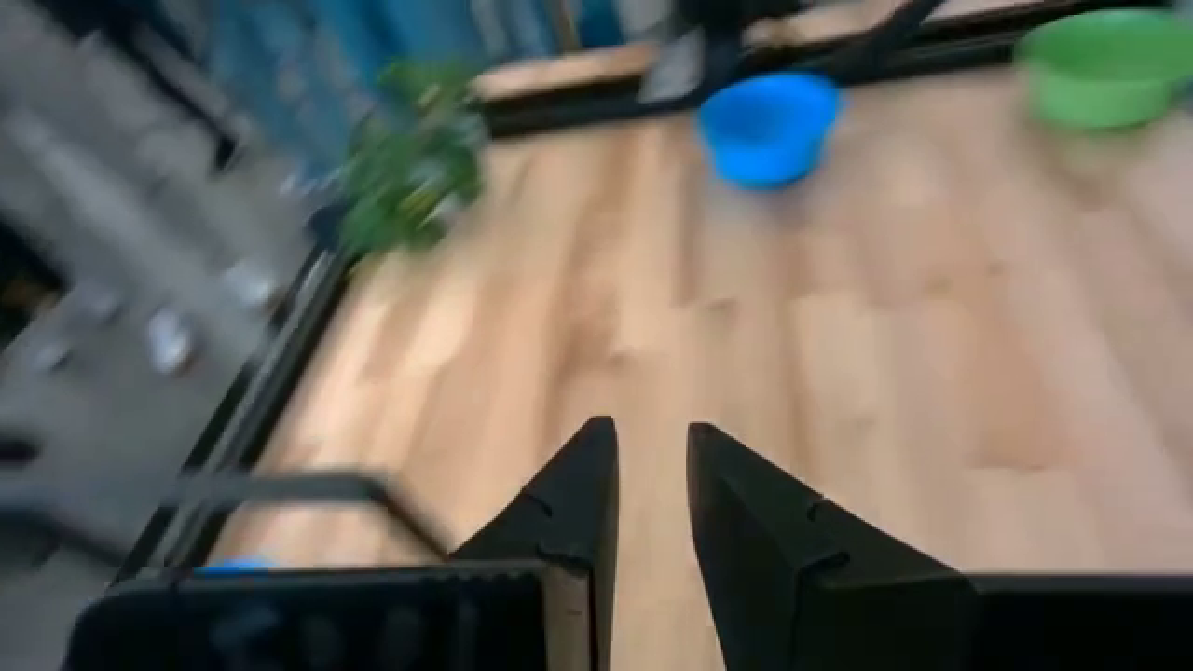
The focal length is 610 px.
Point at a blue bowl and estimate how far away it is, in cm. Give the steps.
Position in the image: (768, 118)
Opposite edges: (709, 151), (840, 108)
Size in pixels = √((840 − 709)² + (151 − 108)²) = 138 px
True size ≈ 11.3 cm
Depth = focal length × true size / size in pixels = 610 × 11.3 / 138 = 49.9 cm
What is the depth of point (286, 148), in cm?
250.4
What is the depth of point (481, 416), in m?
0.442
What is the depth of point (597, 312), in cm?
48.3
